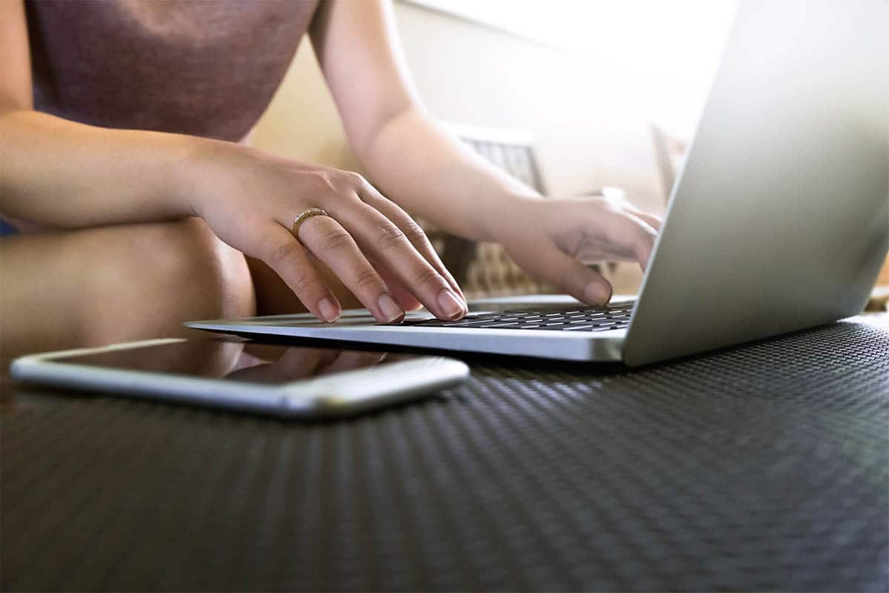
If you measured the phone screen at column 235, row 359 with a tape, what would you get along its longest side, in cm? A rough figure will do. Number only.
11
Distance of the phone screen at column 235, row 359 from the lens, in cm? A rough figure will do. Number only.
33
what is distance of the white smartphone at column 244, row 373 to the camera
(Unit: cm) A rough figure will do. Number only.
31
